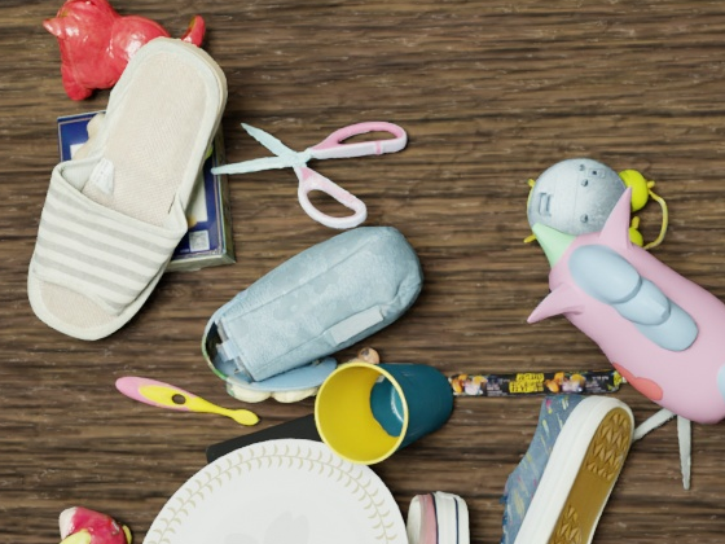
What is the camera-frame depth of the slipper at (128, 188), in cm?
97.4
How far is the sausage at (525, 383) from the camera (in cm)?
99.4
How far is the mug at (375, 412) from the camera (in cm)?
95.2
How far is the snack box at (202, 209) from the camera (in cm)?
104.7
